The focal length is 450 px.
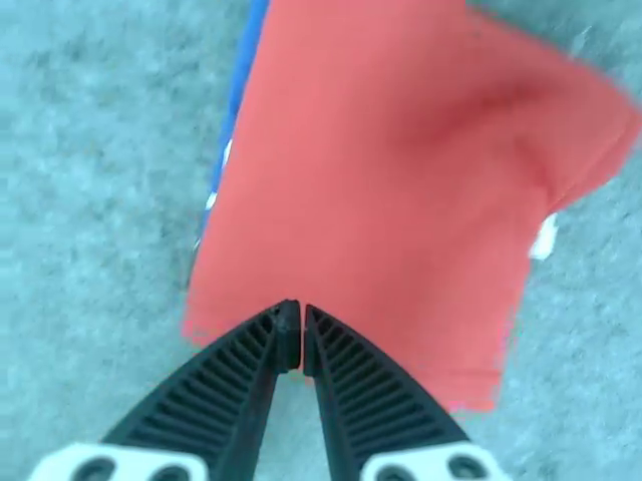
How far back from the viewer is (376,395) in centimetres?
9.6

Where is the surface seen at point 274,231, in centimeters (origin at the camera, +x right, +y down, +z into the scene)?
(-2.4, -0.4, 18.9)

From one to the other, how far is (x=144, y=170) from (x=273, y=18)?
100 mm

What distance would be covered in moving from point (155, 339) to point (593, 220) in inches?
9.70

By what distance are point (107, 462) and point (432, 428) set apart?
0.184 ft

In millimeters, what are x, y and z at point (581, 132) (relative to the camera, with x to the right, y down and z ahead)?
(104, -45, 189)

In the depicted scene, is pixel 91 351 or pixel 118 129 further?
pixel 91 351

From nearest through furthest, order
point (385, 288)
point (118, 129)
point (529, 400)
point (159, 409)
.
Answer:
point (159, 409), point (385, 288), point (118, 129), point (529, 400)

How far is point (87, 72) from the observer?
20.8cm

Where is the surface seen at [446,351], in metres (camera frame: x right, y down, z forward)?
(0.051, 0.048, 0.198)

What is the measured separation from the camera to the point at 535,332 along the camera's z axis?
264 mm

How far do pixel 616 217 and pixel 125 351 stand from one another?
0.908 feet

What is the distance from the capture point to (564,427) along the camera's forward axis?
0.283m

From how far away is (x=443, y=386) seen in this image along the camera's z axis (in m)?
0.201

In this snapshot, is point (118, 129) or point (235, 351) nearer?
point (235, 351)

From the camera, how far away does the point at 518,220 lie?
0.189 meters

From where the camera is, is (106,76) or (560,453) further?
(560,453)

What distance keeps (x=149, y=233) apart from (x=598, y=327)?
0.257 meters

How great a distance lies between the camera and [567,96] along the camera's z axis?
0.616 feet

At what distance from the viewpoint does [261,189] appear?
7.27 inches

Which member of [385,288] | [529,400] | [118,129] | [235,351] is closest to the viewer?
[235,351]

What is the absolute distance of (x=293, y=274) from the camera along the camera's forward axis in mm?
193
